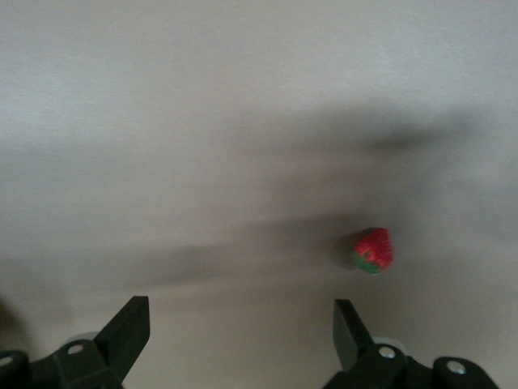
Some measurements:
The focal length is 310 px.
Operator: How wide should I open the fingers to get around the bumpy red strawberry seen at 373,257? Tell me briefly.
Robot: 0.031 m or so.
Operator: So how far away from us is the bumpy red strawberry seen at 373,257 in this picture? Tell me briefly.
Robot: 0.243 m from the camera.
